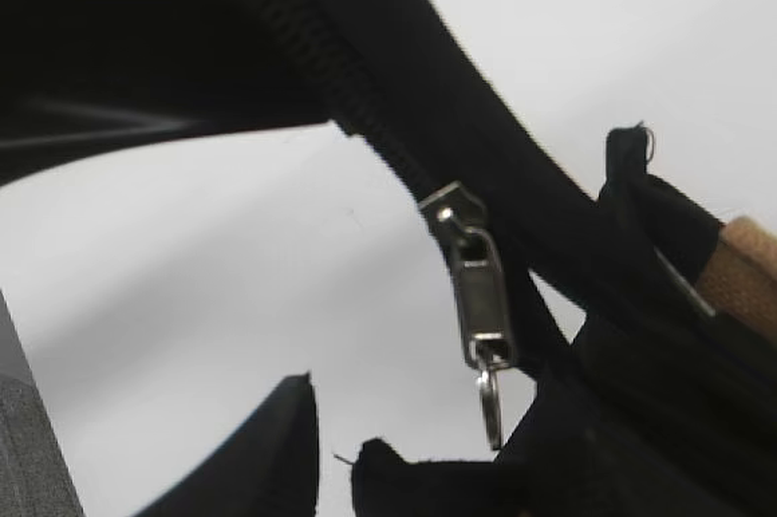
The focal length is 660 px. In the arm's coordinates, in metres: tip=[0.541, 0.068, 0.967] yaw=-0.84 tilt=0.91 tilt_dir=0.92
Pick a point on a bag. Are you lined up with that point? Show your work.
Bag: pixel (671, 492)
Spot straight below the gripper: (440, 445)
Error right in the picture ≈ 0.037 m
Error up in the picture ≈ -0.019 m
Picture right, in the arm's axes = (cos(yaw), sin(yaw)) = (cos(-0.84), sin(-0.84)) = (0.667, -0.745)
Picture up, in the arm's axes = (-sin(yaw), cos(yaw)) = (0.745, 0.667)
Move = error right · picture right + error up · picture up = 0.037 · (0.667, -0.745) + (-0.019) · (0.745, 0.667) = (0.011, -0.040) m
New position = tip + move = (0.541, 0.068) + (0.011, -0.040) = (0.552, 0.028) m
Distance to move = √(0.011² + (-0.040)²) = 0.041 m
Lined up (within 0.02 m)? 0.041 ≥ 0.02, so no
